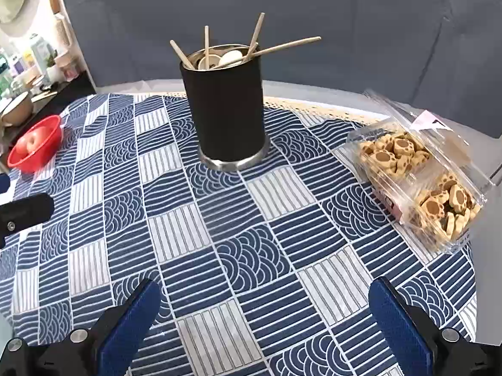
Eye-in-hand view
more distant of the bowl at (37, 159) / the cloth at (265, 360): bowl
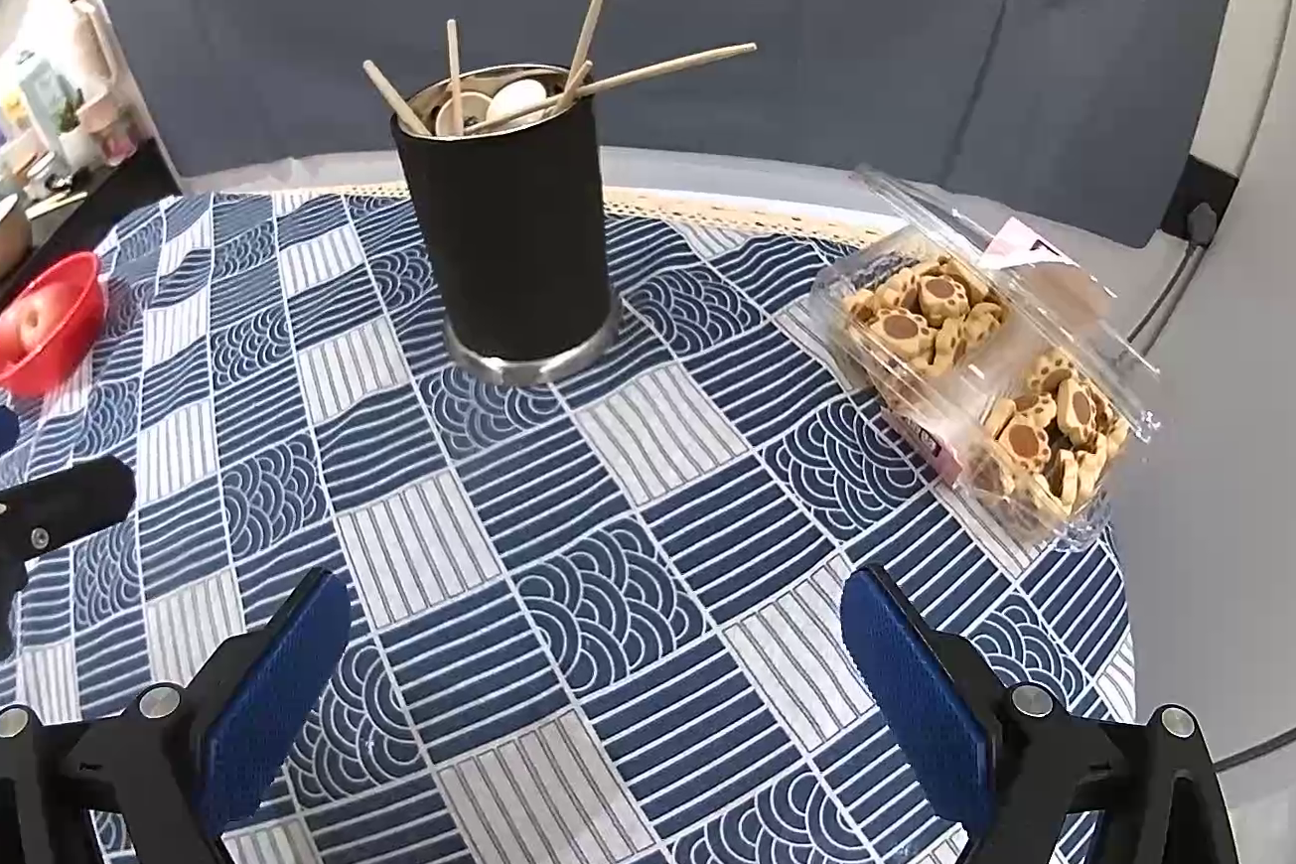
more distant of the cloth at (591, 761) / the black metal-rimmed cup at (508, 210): black metal-rimmed cup
